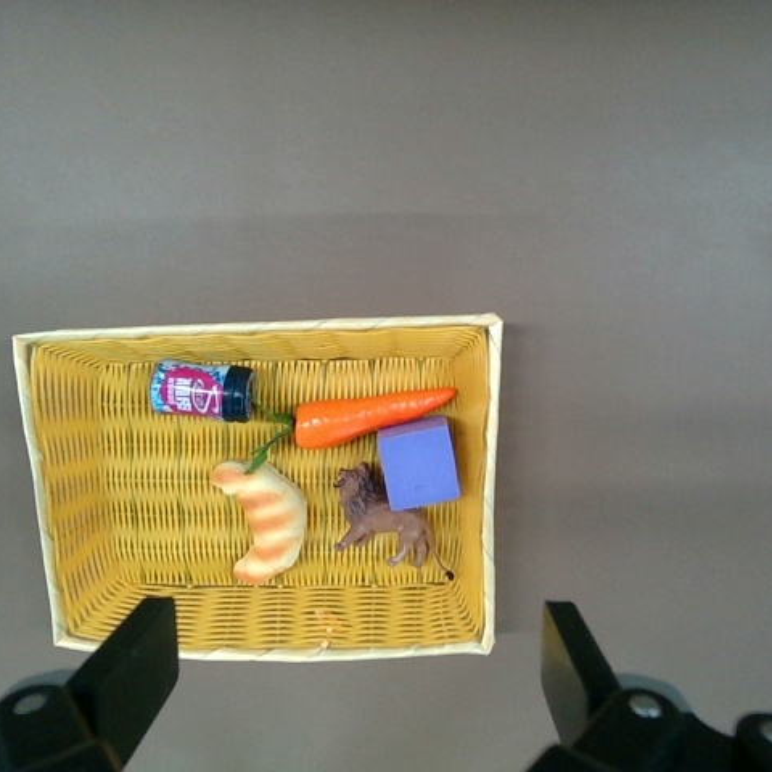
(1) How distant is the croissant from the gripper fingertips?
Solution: about 39.5 cm
